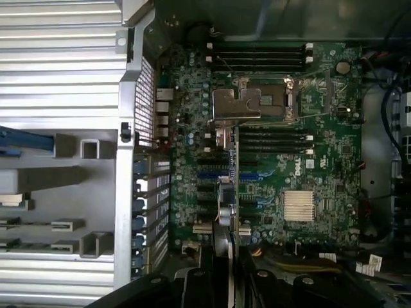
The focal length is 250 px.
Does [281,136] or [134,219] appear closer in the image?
[134,219]

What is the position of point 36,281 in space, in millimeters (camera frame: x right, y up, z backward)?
(-286, -211, -423)

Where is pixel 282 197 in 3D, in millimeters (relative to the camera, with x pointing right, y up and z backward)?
(117, -61, -378)

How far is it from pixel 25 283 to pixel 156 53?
43.6cm

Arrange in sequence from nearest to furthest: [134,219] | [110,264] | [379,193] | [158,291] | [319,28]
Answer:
[158,291] → [134,219] → [319,28] → [379,193] → [110,264]

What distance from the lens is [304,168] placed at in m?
0.38

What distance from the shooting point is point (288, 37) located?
1.219 ft

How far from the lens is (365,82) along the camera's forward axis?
0.38m

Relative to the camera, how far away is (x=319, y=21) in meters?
0.33

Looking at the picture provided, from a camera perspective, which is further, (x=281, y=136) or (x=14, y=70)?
(x=14, y=70)

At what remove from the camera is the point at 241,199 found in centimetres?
38.3

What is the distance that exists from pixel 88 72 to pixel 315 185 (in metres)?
0.41

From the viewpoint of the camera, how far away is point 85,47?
0.43 m

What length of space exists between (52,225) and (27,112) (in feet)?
0.67

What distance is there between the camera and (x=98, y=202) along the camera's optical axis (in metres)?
0.41

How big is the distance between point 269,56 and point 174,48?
0.15 metres

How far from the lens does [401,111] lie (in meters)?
0.30
